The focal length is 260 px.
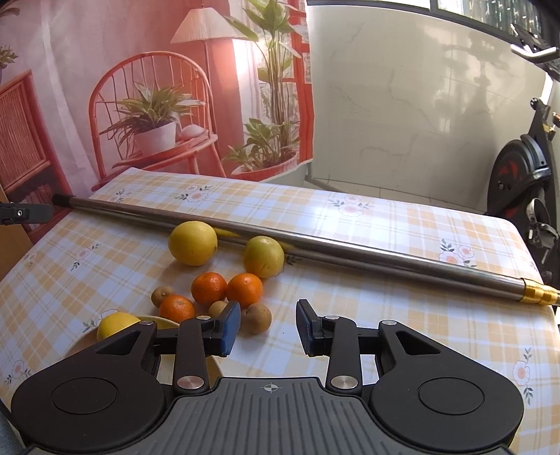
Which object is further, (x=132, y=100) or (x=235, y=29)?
(x=235, y=29)

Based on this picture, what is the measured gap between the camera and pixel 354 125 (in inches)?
45.07

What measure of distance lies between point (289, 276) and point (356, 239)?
0.349ft

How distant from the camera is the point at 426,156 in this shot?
3.595ft

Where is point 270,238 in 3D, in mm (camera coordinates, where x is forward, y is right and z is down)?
(286, 2, -8)

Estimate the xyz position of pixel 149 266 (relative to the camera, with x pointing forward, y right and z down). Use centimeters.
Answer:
(32.8, -15.9, 2.9)

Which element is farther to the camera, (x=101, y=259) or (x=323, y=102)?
(x=323, y=102)

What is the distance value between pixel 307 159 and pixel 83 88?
1.003 meters

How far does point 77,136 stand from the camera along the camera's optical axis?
551 millimetres

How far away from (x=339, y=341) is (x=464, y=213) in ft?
1.432

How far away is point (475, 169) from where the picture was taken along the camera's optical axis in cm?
99.9

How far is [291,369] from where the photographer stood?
212mm

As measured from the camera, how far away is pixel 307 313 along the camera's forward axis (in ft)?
0.368

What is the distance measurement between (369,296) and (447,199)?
1300 mm

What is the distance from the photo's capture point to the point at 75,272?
12.92 inches

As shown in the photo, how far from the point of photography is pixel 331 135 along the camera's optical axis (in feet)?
3.991

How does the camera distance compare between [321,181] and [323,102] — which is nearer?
[323,102]

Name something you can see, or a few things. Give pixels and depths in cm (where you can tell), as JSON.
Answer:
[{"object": "pale round bowl", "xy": [79, 344]}, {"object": "long steel pole", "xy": [350, 250], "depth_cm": 28.0}, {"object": "tablecloth", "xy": [402, 315]}]
